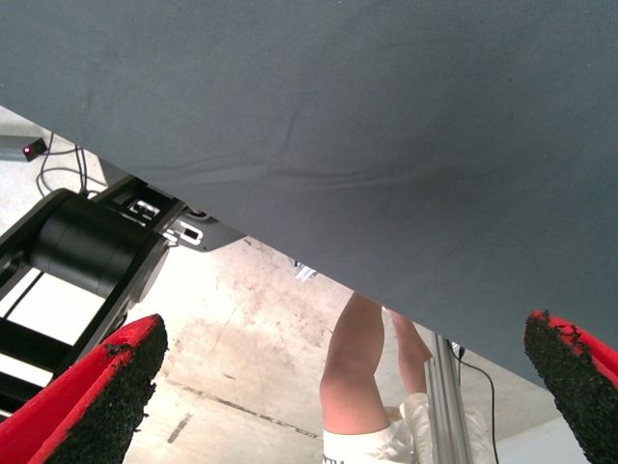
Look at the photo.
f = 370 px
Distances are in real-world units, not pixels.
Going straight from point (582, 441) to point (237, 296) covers 69 inches.
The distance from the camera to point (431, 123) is 9 inches.
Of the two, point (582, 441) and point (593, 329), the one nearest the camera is point (582, 441).
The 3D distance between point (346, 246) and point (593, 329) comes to 8 inches.
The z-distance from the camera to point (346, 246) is 11 inches.
